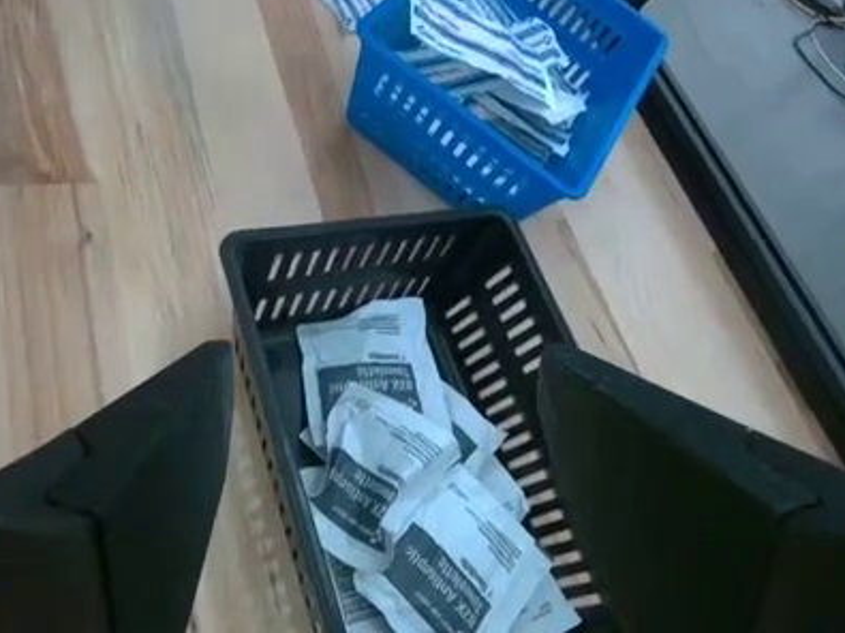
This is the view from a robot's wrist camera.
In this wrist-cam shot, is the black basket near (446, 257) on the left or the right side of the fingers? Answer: right
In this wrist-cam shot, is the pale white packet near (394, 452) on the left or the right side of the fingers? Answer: right
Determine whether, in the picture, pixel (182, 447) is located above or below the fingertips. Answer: below
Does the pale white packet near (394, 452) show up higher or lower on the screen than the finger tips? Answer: lower
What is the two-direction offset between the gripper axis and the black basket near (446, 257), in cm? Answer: 3.6 cm right / 3.8 cm down
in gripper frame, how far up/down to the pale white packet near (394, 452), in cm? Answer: 8.3 cm down
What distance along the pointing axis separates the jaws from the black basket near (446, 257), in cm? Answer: 14.6 cm
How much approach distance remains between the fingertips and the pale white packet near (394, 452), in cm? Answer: 9.0 cm
